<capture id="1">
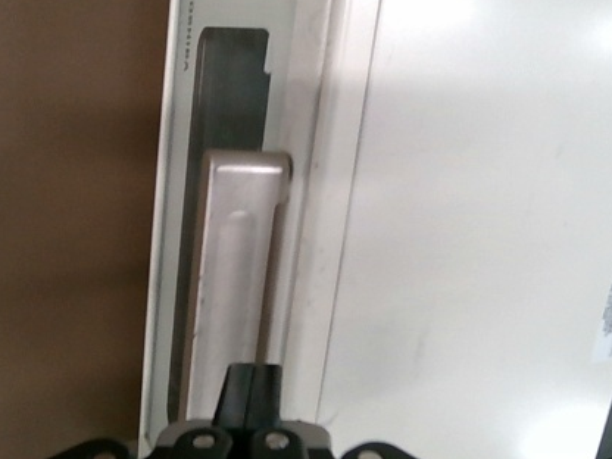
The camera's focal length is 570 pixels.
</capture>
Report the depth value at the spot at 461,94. Approx. 7.3 inches
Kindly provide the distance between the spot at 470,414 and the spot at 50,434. Approx. 11.0 inches
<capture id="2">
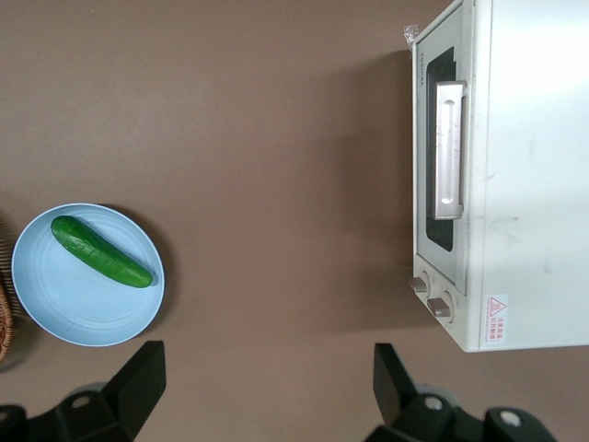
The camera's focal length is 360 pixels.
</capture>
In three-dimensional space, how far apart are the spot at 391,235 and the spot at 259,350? Approx. 11.2 inches
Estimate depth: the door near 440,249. Approx. 16.7 inches
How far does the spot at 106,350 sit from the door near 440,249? Approx. 21.3 inches
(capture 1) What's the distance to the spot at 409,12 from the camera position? Approx. 6.6 inches
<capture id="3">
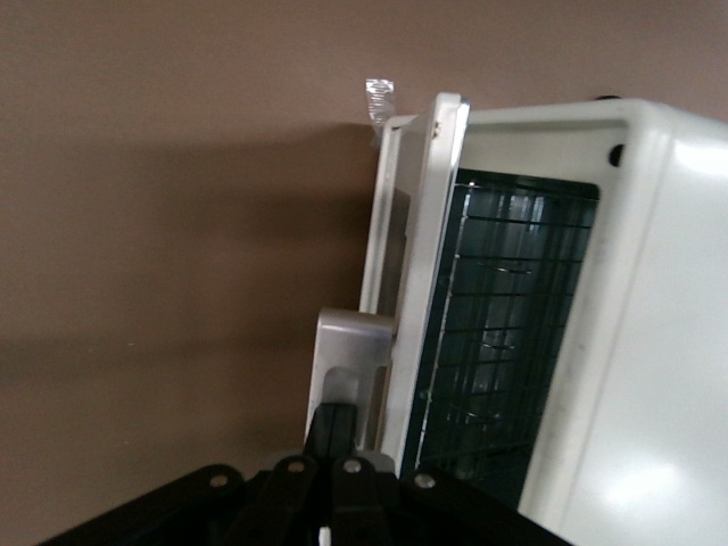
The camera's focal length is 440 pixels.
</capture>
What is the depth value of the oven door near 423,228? Approx. 5.8 inches
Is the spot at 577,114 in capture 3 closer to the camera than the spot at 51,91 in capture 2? Yes
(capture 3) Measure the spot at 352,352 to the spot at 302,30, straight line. Approx. 8.7 inches
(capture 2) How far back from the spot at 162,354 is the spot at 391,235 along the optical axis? Approx. 16.3 inches
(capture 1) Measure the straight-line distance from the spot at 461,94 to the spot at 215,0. Approx. 5.0 inches
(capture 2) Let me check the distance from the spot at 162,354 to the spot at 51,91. Approx. 20.9 inches
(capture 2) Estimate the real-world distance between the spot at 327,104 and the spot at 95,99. Approx. 13.2 inches
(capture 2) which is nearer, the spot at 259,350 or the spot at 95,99 The spot at 95,99
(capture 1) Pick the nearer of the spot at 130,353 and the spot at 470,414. The spot at 470,414
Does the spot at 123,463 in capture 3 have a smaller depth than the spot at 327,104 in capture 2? Yes
